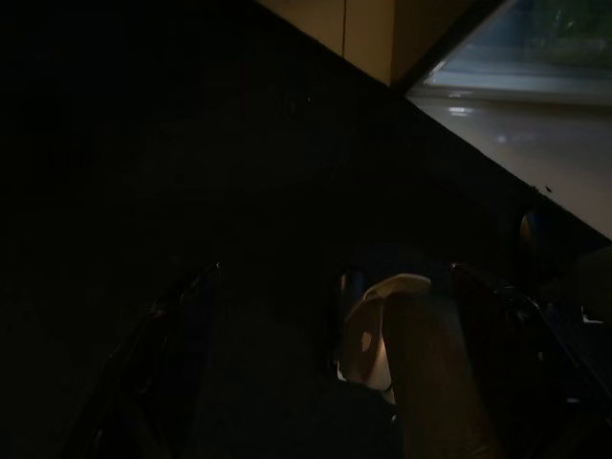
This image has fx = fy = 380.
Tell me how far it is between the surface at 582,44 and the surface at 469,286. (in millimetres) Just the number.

559

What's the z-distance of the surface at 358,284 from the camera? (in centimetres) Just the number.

60.3

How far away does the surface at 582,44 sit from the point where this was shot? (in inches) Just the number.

19.1

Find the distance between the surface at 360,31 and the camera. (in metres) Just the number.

0.613

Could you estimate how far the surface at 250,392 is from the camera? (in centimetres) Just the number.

59.3

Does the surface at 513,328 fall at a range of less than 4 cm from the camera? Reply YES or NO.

NO.

